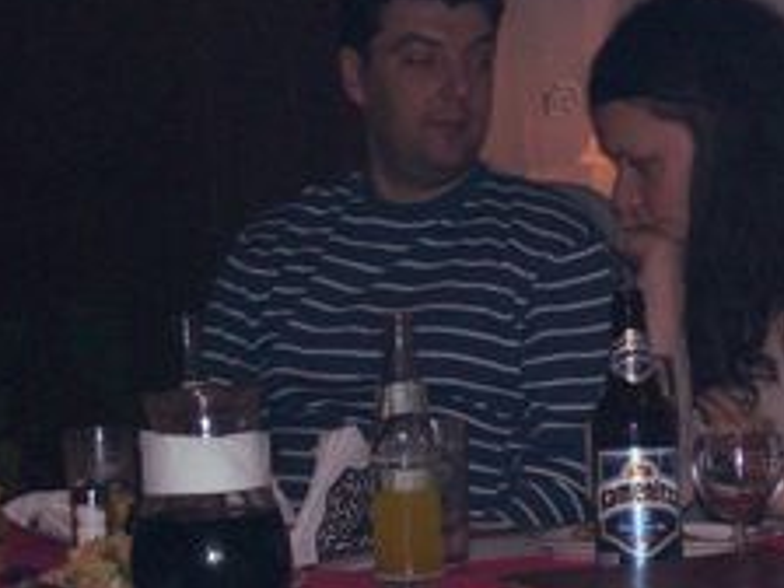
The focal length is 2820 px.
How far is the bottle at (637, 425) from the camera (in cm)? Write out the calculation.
Edge pixels: (626, 288), (641, 564)
Actual size ≈ 22.4 cm
Apparent size = √((641 − 626)² + (564 − 288)²) = 276 px
Distance from the camera = focal length × actual size / apparent size = 2820 × 22.4 / 276 = 228.9 cm
